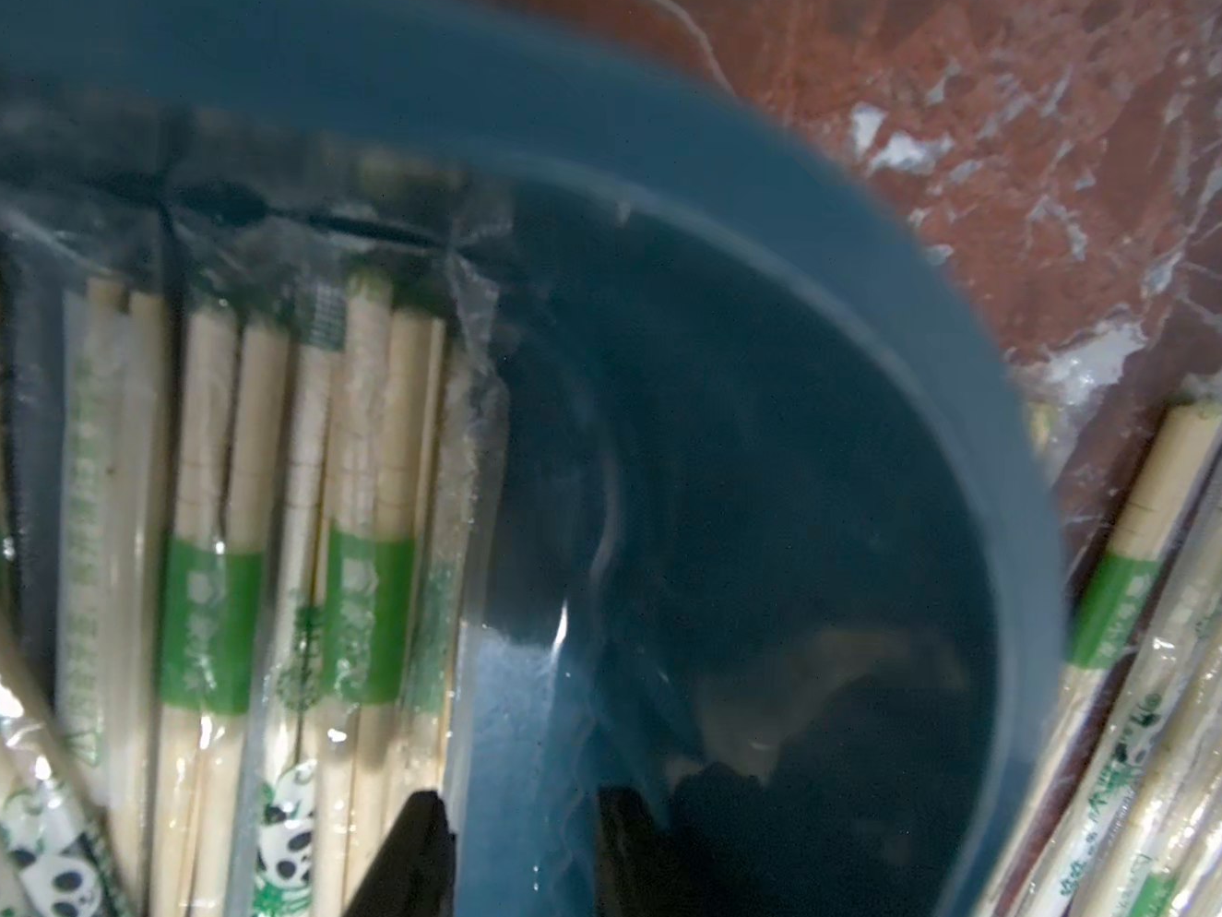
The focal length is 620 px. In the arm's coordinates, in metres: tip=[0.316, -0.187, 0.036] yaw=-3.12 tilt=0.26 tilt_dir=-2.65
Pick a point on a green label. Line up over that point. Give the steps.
Green label: at (1120, 586)
Where the gripper would land: (502, 738)
Error right in the picture ~ 0.139 m
Error up in the picture ~ 0.010 m
Picture right, in the arm's axes = (cos(yaw), sin(yaw)) = (cos(-3.12), sin(-3.12)) = (-1.000, -0.022)
Picture up, in the arm's axes = (-sin(yaw), cos(yaw)) = (0.022, -1.000)
Move = error right * picture right + error up * picture up = 0.139 * (-1.000, -0.022) + 0.010 * (0.022, -1.000) = (-0.139, -0.013) m
Target = tip + move = (0.316, -0.187) + (-0.139, -0.013) = (0.177, -0.200) m
Length of the move = sqrt((-0.139)**2 + (-0.013)**2) = 0.140 m
Lined up before the move (within 0.02 m)? 0.140 >= 0.02, so no
